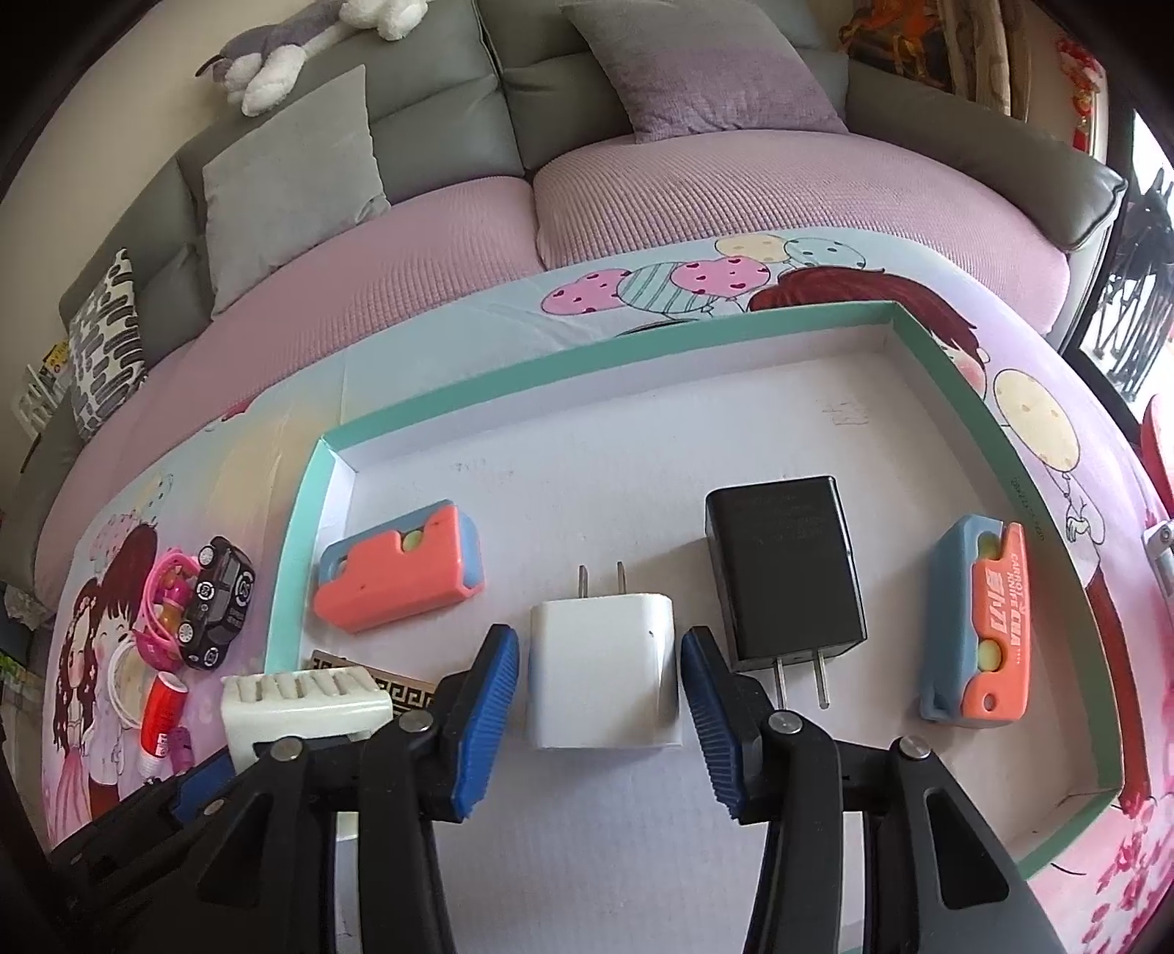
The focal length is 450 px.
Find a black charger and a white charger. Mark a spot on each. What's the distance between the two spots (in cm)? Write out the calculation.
Black charger: pixel (782, 569), depth: about 11.4 cm
White charger: pixel (604, 672), depth: about 11.0 cm
Difference across the image: about 5.5 cm
Depth difference = 11.4 - 11.0 = 0.4 cm
Total distance = sqrt(difference across the image^2 + depth difference^2) = sqrt(5.5^2 + 0.4^2) = 5.5 cm
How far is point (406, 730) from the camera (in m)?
0.073
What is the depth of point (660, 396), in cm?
19.2
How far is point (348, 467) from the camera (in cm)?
20.7
